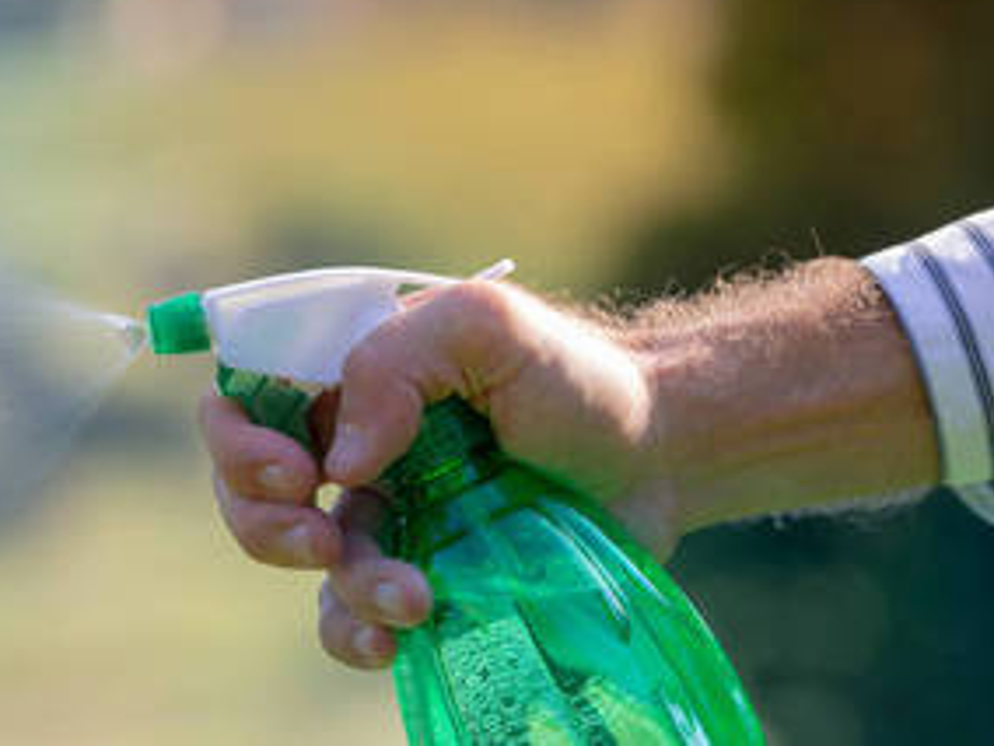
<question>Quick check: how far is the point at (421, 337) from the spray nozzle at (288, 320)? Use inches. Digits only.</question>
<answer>1.4</answer>
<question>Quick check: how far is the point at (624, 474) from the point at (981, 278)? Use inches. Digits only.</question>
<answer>4.6</answer>
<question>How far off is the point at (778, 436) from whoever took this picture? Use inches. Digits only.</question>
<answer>30.0</answer>
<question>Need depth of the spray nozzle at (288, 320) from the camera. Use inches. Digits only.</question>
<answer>25.8</answer>
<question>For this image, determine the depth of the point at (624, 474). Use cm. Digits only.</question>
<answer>73.7</answer>
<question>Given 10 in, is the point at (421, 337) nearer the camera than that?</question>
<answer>no</answer>
